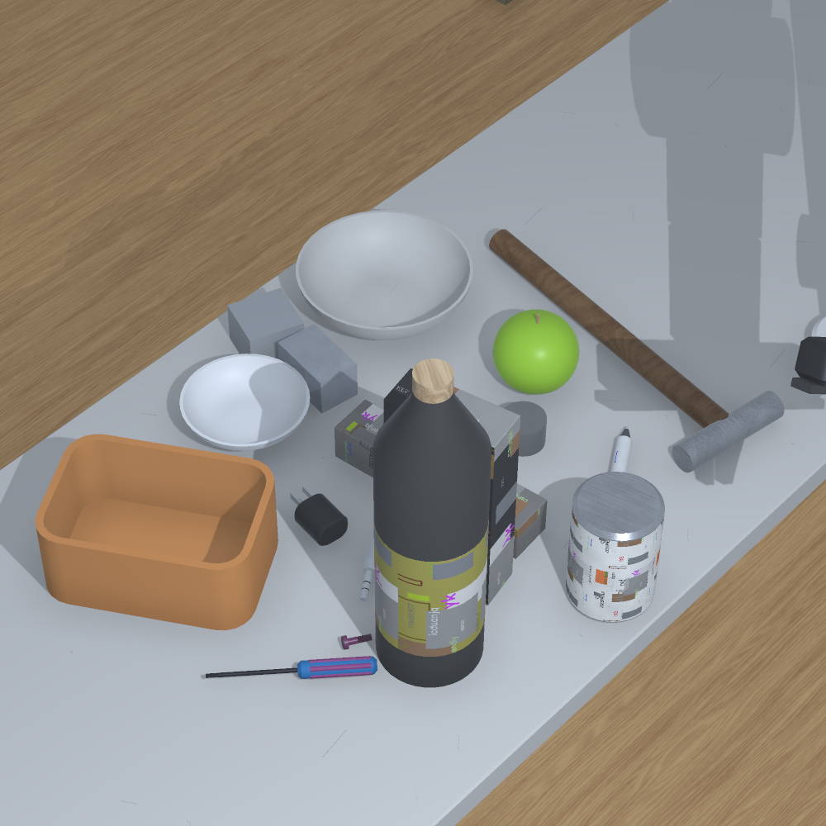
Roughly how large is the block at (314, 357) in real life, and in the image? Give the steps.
Actual size ≈ 7.5 cm
Opposite edges: (297, 333), (345, 400)
Size in the image = √((345 - 297)² + (400 - 333)²) = 82 px
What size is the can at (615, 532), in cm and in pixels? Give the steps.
Actual size ≈ 12.6 cm
Opposite edges: (605, 621), (622, 473)
Size in the image = √((622 - 605)² + (621 - 473)²) = 149 px
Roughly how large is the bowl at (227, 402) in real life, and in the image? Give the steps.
Actual size ≈ 11.4 cm
Opposite edges: (179, 402), (309, 402)
Size in the image = 309 - 179 = 130 px
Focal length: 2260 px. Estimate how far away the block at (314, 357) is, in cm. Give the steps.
Distance from the camera = focal length · actual size / size in the image = 2260 · 7.5 / 82 = 206.7 cm
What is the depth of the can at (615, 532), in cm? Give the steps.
Distance from the camera = focal length · actual size / size in the image = 2260 · 12.6 / 149 = 191.1 cm
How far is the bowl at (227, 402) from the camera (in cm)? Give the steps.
Distance from the camera = focal length · actual size / size in the image = 2260 · 11.4 / 130 = 198.2 cm
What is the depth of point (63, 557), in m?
1.821
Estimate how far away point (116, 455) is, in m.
1.900
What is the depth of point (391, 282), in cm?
213.4
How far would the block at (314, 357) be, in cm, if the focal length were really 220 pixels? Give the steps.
Distance from the camera = focal length · actual size / size in the image = 220 · 7.5 / 82 = 20.1 cm
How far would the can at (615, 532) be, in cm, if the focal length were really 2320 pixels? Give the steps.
Distance from the camera = focal length · actual size / size in the image = 2320 · 12.6 / 149 = 196.2 cm
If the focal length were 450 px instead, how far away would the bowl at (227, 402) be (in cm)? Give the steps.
Distance from the camera = focal length · actual size / size in the image = 450 · 11.4 / 130 = 39.5 cm
